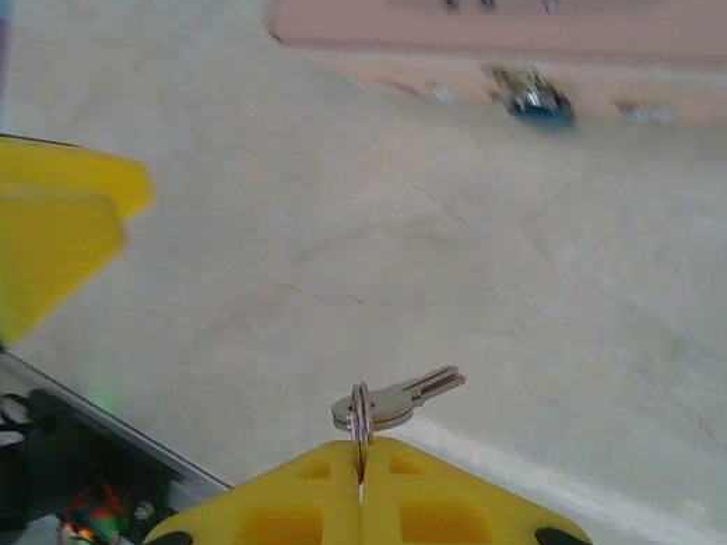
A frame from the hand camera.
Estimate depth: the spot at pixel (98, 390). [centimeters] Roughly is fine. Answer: 47 centimeters
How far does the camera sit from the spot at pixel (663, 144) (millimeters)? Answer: 249 millimeters
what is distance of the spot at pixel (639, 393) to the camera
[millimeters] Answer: 255 millimeters
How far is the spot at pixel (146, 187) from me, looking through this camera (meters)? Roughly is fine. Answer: 0.20 meters
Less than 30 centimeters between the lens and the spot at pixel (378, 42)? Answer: yes
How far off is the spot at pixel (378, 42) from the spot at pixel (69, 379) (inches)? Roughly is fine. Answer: 17 inches
